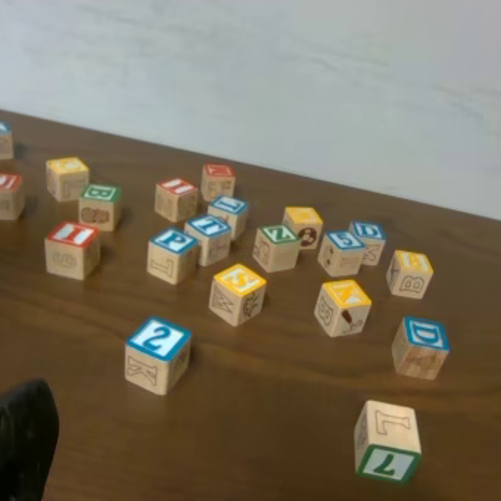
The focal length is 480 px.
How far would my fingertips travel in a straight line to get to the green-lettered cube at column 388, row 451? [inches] 7.5 in
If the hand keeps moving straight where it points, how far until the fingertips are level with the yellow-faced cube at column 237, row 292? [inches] 8.9 in
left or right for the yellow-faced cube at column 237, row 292 left
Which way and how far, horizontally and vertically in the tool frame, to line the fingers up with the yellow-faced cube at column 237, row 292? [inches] 1.5 in to the left, 4.0 in down
